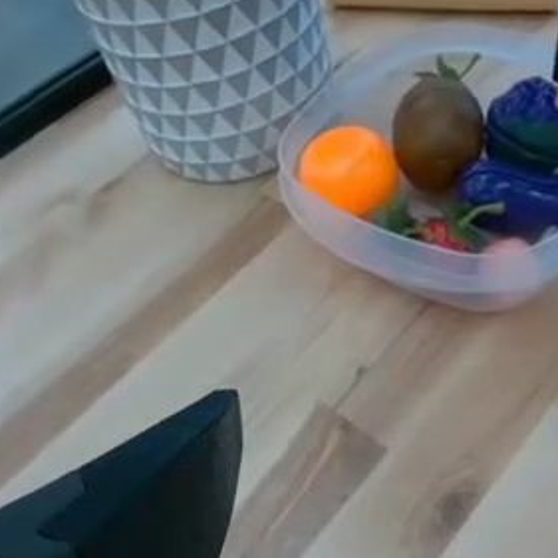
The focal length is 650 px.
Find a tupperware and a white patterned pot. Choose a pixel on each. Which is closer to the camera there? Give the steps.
Tupperware: pixel (459, 279), depth ≈ 27.5 cm
White patterned pot: pixel (207, 34), depth ≈ 32.3 cm
Depths: 27.5 < 32.3
Closer to the camera: tupperware
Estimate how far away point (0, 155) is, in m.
0.452
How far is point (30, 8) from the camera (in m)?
2.586
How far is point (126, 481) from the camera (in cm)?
7.2
